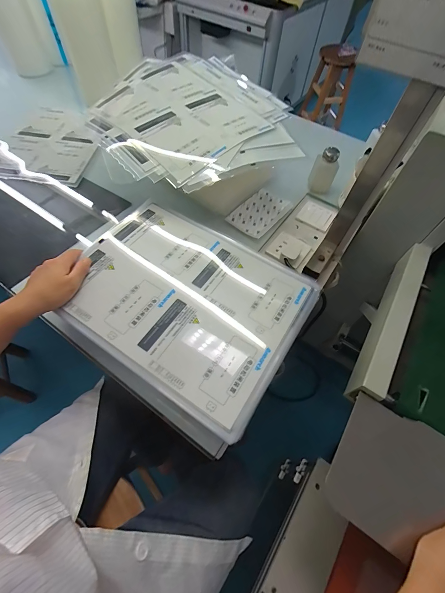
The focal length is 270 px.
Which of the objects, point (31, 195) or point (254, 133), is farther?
point (31, 195)

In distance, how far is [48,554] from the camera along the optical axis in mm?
243

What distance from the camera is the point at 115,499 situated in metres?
0.51

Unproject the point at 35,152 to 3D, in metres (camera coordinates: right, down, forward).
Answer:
(-0.614, -0.474, 0.885)

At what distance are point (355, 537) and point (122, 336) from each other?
52.0cm

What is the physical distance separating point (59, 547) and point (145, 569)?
0.628 ft

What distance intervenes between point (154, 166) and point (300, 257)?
36.9 centimetres

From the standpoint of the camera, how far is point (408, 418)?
44.9 centimetres

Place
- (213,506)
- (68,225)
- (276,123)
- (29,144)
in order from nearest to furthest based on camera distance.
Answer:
(213,506) < (276,123) < (29,144) < (68,225)

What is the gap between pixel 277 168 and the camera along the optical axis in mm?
738

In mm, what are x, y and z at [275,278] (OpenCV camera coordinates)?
(95, -33, 484)

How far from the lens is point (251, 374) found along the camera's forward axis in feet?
1.27

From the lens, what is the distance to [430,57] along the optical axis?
356 mm

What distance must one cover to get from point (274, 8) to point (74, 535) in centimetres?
257.6

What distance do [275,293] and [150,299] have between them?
8.27 inches

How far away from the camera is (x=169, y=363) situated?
15.31 inches

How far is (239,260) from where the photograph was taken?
0.49 m

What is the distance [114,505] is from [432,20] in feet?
2.88

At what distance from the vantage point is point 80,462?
1.378 feet

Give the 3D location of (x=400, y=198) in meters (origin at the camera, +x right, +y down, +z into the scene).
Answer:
(0.475, -0.260, 0.717)

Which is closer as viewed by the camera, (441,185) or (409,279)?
(409,279)

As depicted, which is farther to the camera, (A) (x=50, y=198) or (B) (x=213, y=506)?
(A) (x=50, y=198)

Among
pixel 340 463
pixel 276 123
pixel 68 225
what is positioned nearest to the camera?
pixel 340 463
